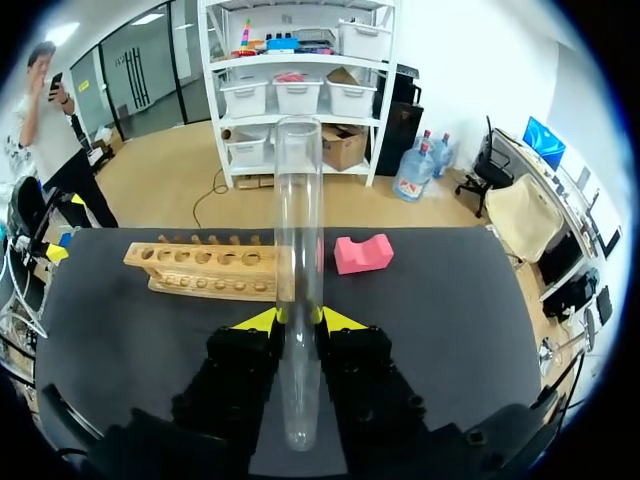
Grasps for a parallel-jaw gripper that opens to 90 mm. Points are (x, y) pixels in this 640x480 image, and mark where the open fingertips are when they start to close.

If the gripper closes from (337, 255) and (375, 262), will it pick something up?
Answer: No

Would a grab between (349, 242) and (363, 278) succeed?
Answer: Yes

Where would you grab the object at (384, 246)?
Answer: [[355, 239], [369, 279]]

